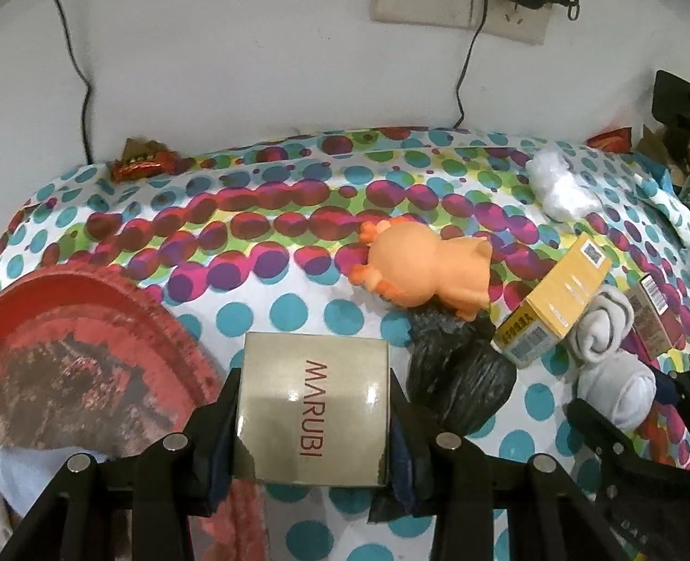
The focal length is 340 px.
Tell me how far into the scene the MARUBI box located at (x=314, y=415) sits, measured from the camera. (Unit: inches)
3.4 in

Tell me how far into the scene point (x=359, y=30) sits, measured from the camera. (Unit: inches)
8.6 in

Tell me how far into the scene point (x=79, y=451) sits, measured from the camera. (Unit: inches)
5.4 in

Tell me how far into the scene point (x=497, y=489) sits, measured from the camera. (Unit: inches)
2.5 in

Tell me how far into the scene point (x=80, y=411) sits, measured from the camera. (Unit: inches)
6.2 in

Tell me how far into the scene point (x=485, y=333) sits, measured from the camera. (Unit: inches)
7.5 in

